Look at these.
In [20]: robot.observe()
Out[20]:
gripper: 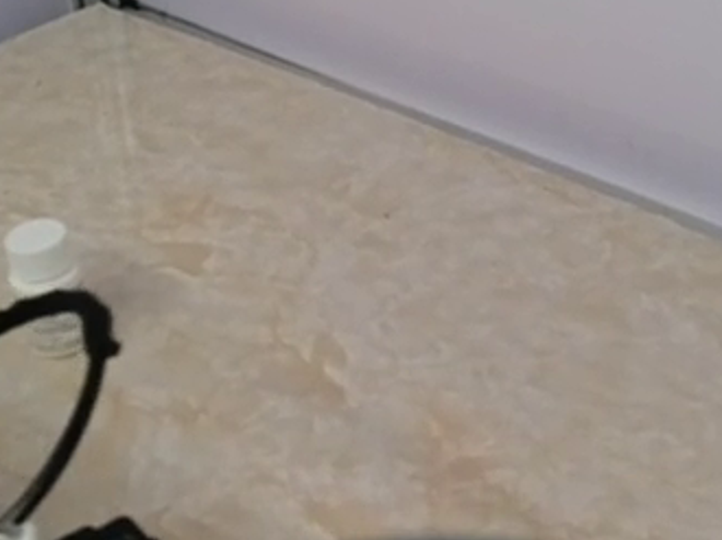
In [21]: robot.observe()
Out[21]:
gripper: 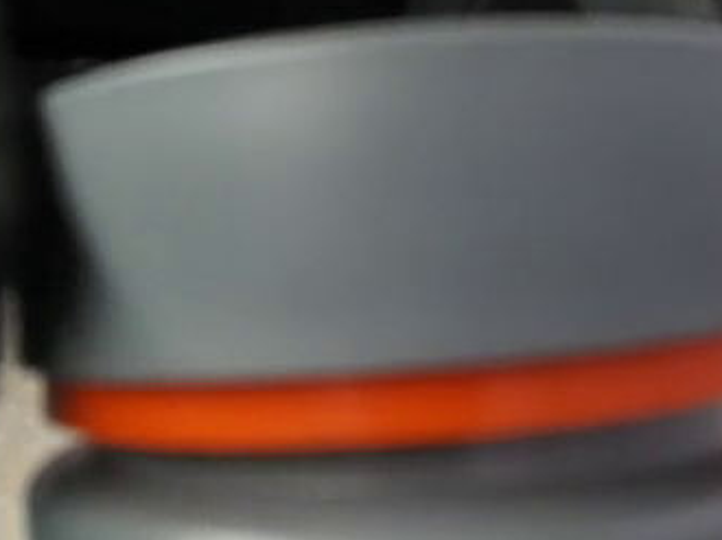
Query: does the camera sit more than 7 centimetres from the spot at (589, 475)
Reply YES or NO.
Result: NO.
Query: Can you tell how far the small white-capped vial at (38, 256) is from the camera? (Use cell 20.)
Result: It's about 48 centimetres away.
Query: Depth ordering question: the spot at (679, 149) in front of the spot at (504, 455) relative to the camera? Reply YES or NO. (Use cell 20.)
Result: NO.
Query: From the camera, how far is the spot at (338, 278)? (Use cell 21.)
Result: I'd say 5 centimetres.
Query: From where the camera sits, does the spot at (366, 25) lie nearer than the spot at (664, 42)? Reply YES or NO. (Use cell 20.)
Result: NO.
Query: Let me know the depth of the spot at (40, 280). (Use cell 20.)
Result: The spot at (40, 280) sits about 49 centimetres away.
